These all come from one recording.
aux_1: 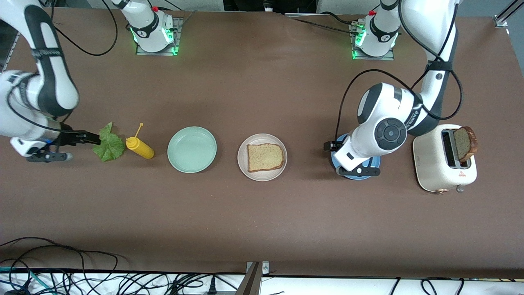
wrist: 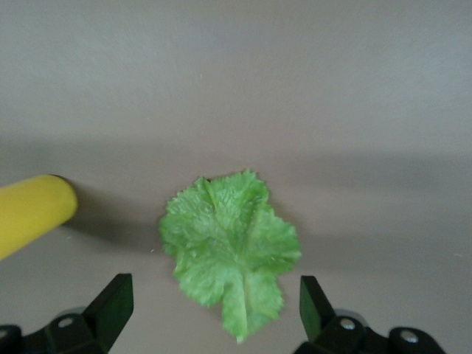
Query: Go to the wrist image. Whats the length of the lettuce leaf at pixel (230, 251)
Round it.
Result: 15 centimetres.
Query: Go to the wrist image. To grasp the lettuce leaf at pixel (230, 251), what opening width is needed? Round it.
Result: 11 centimetres.
